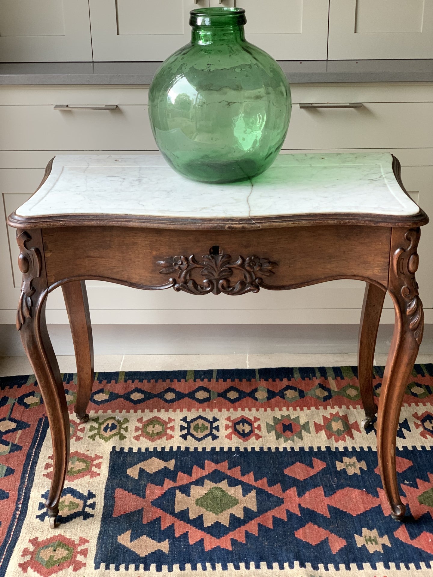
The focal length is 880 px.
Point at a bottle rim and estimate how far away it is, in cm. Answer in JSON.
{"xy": [217, 16], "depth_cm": 195.1}
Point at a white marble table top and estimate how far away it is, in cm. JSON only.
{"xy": [220, 201], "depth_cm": 194.3}
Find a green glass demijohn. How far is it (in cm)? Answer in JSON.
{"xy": [220, 102], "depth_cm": 191.5}
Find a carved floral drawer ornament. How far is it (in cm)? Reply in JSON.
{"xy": [216, 273], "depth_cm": 196.7}
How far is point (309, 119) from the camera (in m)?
2.657
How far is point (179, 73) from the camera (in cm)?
194.1
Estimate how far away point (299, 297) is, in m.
2.888
